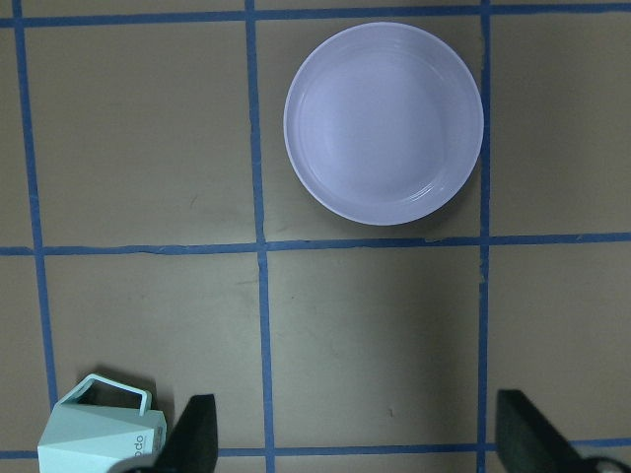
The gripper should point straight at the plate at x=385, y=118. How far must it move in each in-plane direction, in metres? right by 0.055 metres and up by 0.146 metres
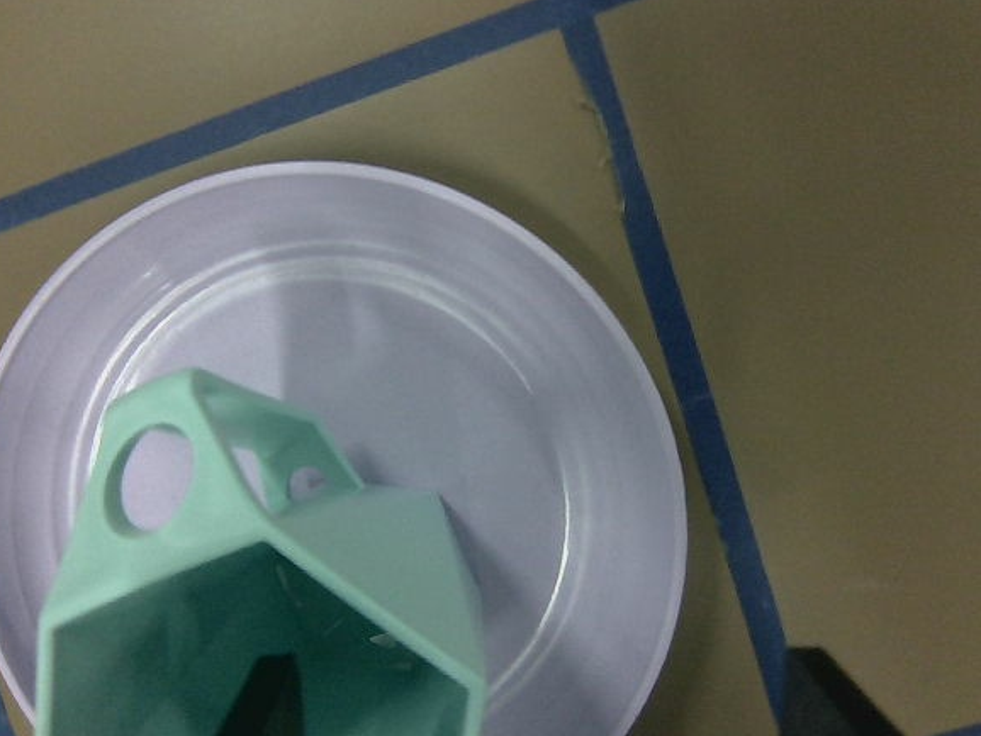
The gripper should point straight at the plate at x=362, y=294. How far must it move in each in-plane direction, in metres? left by 0.049 metres and up by 0.076 metres
